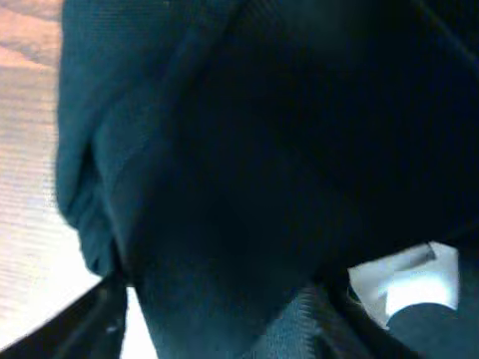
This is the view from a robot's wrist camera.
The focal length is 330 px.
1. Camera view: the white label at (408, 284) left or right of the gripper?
right
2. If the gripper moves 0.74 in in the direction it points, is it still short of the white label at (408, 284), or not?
yes
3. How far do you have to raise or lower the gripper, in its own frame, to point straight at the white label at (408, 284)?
down: 0.9 in
